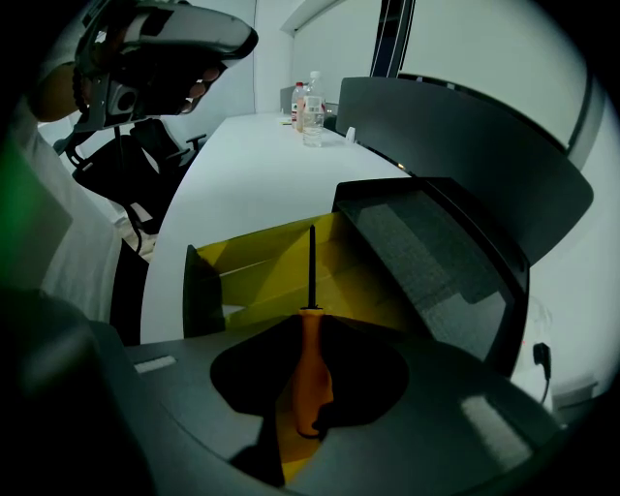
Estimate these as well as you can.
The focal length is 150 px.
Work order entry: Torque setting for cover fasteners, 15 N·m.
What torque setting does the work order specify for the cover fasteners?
The work order specifies a torque setting of 15 N·m.
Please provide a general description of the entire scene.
A gripper holds a screwdriver with an orange handle and a dark shaft above an open box with a yellow interior. The box rests on a long white table, with clear bottles standing farther along it and dark chairs on either side. At the upper left, part of a person in light clothing is visible alongside a grey and black handheld device.
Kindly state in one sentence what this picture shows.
The picture shows a gripper holding an orange-handled screwdriver over an open box with a yellow interior on a white table.
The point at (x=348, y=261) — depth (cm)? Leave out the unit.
16.0
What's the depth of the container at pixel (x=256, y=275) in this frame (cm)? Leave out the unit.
14.5
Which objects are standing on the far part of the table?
Clear bottles
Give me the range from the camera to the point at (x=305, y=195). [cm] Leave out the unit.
23.9
